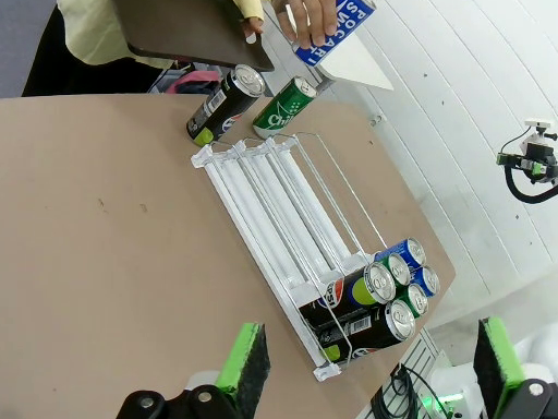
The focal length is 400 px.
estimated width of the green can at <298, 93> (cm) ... 4.8
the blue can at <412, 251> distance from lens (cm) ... 61.5
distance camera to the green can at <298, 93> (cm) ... 64.5
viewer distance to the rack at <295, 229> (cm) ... 65.4
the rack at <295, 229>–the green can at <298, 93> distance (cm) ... 22.8
